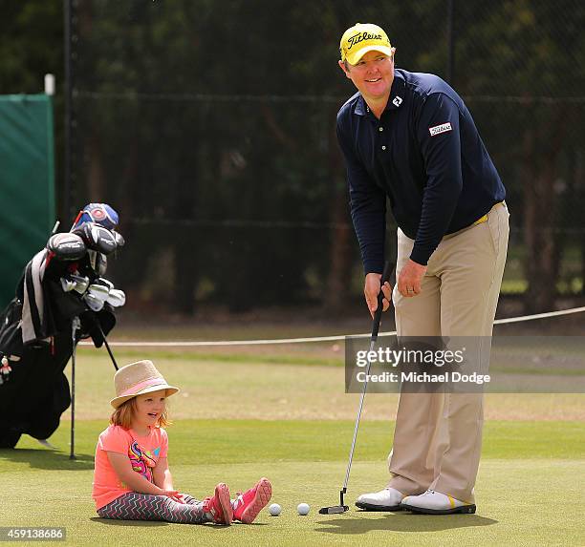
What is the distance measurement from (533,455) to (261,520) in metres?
5.36

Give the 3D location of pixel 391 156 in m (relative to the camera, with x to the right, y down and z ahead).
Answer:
(0.39, -0.46, 11.56)

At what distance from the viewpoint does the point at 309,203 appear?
29.6m

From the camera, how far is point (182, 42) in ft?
98.6

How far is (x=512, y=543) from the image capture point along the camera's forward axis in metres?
10.1

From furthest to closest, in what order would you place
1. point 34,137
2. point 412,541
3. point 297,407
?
point 34,137 → point 297,407 → point 412,541

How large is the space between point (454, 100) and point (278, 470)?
339cm

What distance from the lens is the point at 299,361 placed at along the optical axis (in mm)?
28047

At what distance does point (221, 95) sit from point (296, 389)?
19.6 ft

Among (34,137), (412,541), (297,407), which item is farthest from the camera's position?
(34,137)

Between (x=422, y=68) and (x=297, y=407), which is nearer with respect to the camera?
(x=297, y=407)

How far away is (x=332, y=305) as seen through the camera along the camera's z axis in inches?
1176

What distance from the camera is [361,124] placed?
461 inches

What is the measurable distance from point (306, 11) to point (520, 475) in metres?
16.1

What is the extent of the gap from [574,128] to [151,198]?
451 centimetres

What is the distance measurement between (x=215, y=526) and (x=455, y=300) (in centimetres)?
154

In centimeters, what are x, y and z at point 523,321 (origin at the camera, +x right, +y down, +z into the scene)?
(227, 47, 2872)

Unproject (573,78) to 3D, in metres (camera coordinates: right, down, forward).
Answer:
(2.75, -1.91, 28.70)

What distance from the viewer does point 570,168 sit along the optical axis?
94.2 feet

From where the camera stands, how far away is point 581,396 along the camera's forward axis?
76.3ft

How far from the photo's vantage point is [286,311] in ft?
97.3

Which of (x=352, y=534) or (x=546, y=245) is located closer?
(x=352, y=534)

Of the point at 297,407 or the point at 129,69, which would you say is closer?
the point at 297,407
